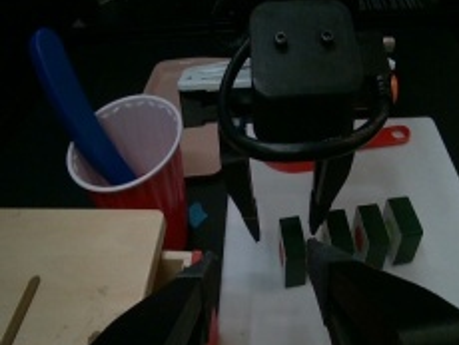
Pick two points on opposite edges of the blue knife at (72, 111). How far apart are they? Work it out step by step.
Physical size ~ 2.4 cm
Opposite edges: (61, 118), (88, 103)
Size in the image = sqrt((88 - 61)**2 + (118 - 103)**2) = 31 px
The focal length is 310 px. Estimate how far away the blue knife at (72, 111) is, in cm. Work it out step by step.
Depth = focal length * physical size / size in the image = 310 * 2.4 / 31 = 24.0 cm
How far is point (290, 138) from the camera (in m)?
0.170
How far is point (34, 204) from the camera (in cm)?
37.9
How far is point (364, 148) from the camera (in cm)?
37.8
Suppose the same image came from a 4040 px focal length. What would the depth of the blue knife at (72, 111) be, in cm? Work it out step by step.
Depth = focal length * physical size / size in the image = 4040 * 2.4 / 31 = 312.8 cm
